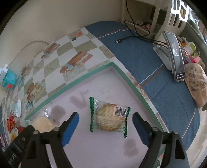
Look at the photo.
depth of the spot at pixel (166, 88)
Reply in plain English. Answer: Seen from the camera, the spot at pixel (166, 88) lies at a depth of 17 cm.
depth of the biscuit located at (110, 118)
Reply in plain English. Answer: Seen from the camera, the biscuit located at (110, 118) lies at a depth of 13 cm.
depth of the spot at pixel (139, 124)
Reply in plain English. Answer: Seen from the camera, the spot at pixel (139, 124) lies at a depth of 8 cm.
depth of the spot at pixel (63, 130)
Reply in plain English. Answer: Seen from the camera, the spot at pixel (63, 130) lies at a depth of 7 cm.
depth of the spot at pixel (90, 39)
Reply in plain English. Answer: Seen from the camera, the spot at pixel (90, 39) lies at a depth of 25 cm.
